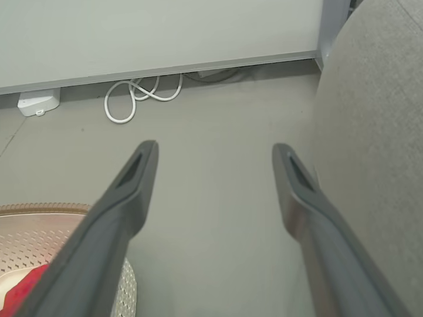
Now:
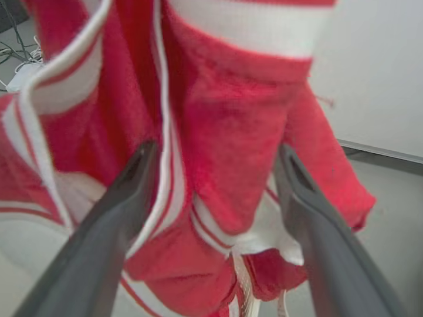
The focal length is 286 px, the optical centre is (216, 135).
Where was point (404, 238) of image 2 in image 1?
[296, 137]
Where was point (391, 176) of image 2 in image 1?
[271, 85]
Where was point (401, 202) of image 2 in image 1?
[286, 105]
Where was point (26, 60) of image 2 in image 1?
out of view
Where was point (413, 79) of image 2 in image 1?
out of view
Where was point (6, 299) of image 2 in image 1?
out of view
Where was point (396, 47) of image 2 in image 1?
out of view
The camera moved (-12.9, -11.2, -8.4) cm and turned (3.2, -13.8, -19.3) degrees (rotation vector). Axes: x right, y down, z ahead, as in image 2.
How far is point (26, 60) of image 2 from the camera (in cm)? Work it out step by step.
Match in image 1: out of view, so can't triangulate
Depth by eye ~ 126.8 cm
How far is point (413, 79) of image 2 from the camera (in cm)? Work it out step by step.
Match in image 1: out of view, so can't triangulate
Depth by eye ~ 55.2 cm
